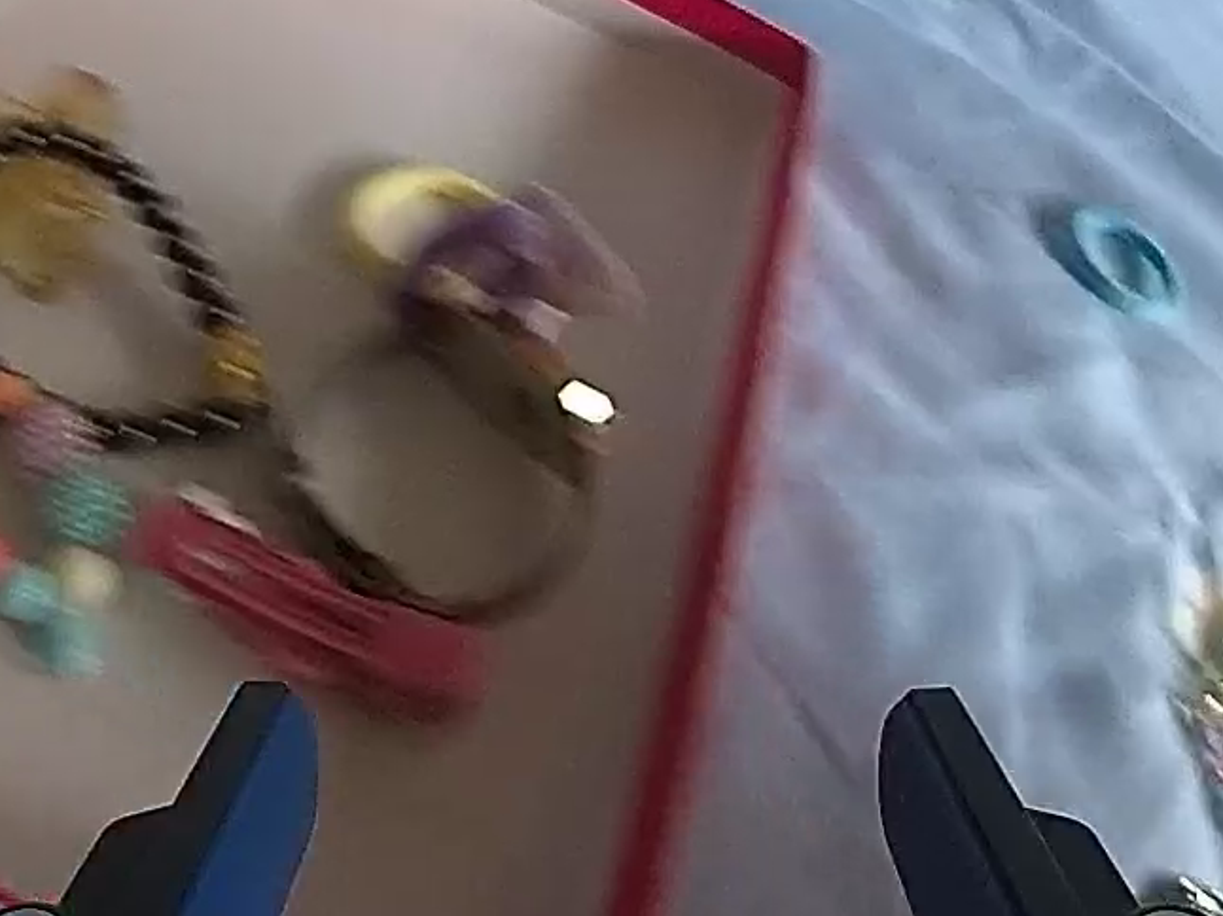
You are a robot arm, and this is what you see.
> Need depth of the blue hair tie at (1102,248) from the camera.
13.6in
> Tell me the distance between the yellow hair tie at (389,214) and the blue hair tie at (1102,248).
8.9in
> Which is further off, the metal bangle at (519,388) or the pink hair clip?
the metal bangle
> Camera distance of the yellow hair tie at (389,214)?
10.0in
